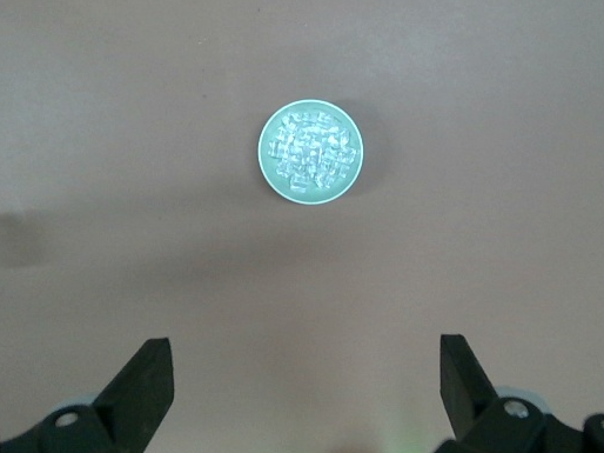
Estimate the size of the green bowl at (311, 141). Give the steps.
Actual size ≈ 13.8 cm
Edge pixels: (310, 99), (310, 204)
Apparent size = 204 − 99 = 105 px
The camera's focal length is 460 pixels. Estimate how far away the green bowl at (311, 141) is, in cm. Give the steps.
Distance from the camera = focal length × actual size ÷ apparent size = 460 × 13.8 ÷ 105 = 60.5 cm
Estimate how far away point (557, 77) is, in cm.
61.6
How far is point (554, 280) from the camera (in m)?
0.66
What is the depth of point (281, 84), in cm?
62.1
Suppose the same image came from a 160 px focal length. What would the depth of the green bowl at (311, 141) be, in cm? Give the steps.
Distance from the camera = focal length × actual size ÷ apparent size = 160 × 13.8 ÷ 105 = 21.0 cm
